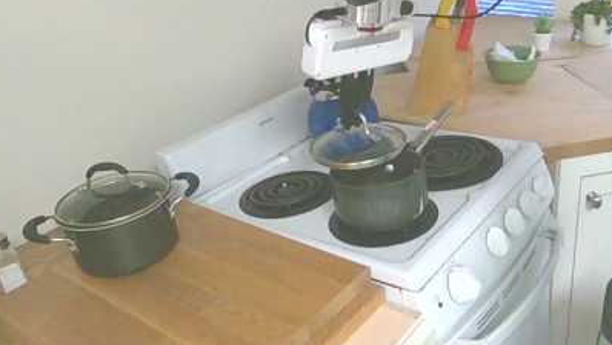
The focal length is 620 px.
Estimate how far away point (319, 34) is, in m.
0.852
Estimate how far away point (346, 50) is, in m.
0.892
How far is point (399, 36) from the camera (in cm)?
96.2
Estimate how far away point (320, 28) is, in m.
0.857
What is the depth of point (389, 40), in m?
0.952
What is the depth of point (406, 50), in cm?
98.2
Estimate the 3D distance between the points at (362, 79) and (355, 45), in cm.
6.3
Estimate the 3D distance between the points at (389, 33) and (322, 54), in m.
0.135
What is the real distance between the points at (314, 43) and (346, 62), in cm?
6.5
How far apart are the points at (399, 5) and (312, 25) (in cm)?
14.0
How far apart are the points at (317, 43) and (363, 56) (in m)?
0.092
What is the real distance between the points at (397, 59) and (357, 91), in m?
0.086
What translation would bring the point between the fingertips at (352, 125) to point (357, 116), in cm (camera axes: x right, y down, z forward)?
0.8, -1.4, -1.8
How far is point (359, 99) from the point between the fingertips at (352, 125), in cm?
5.1
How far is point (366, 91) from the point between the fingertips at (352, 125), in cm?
6.2
